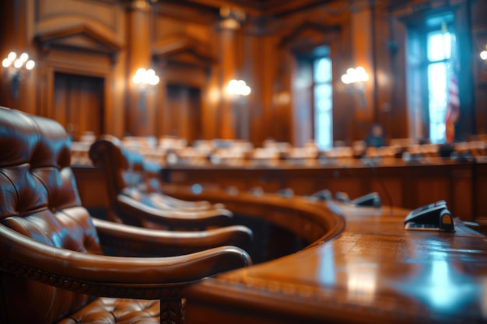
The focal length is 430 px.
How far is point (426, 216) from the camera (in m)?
1.290
